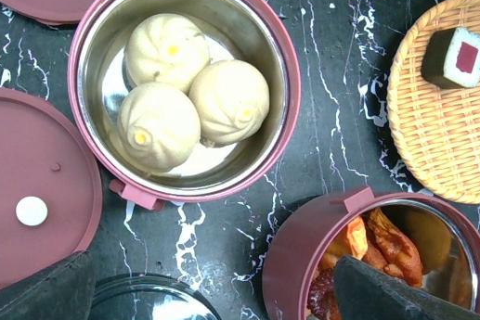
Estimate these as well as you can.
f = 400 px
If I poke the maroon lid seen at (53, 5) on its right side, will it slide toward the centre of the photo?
no
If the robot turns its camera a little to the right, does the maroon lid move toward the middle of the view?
no
